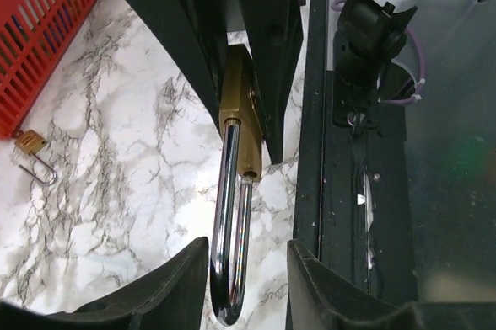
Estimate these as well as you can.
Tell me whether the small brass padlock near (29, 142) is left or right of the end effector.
left
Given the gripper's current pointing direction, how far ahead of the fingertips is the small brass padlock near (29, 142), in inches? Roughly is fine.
about 10 inches
